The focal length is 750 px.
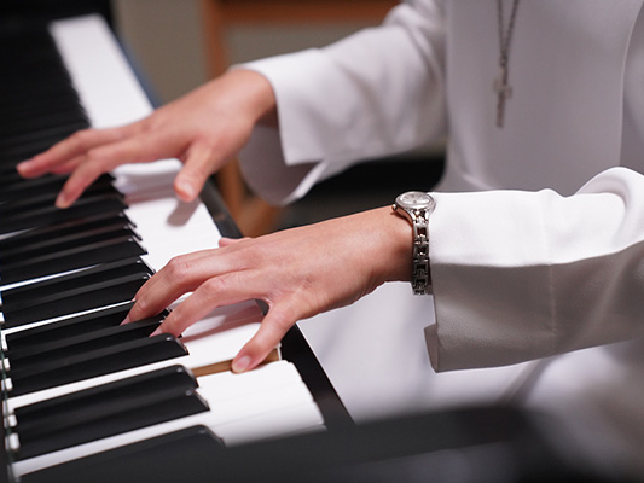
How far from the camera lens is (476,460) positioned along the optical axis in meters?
0.31

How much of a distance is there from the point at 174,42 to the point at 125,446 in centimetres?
239

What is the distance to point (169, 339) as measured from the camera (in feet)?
1.92

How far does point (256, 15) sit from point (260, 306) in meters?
1.77

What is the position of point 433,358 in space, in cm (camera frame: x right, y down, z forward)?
(10, 10, 67)

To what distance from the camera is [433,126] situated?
114cm

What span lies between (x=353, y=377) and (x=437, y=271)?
0.25 meters

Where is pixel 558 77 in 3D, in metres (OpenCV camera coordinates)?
(0.26, -0.18, 0.82)

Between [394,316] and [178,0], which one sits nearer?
[394,316]

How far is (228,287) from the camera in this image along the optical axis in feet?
1.93

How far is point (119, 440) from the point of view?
0.51 m

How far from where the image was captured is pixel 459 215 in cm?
62

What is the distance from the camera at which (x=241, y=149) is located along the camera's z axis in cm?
97

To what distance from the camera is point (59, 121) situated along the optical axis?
3.52 ft

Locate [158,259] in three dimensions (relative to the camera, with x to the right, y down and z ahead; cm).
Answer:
(-16, 2, 73)

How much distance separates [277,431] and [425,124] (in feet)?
2.36

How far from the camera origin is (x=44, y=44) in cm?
137

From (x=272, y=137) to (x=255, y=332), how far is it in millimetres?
548

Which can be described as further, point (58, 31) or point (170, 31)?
point (170, 31)

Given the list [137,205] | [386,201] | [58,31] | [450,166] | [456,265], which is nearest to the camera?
[456,265]

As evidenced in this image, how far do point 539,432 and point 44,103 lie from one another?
101 centimetres

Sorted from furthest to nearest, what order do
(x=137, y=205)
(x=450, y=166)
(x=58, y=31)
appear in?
(x=58, y=31) > (x=450, y=166) > (x=137, y=205)

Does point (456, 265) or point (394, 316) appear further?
point (394, 316)
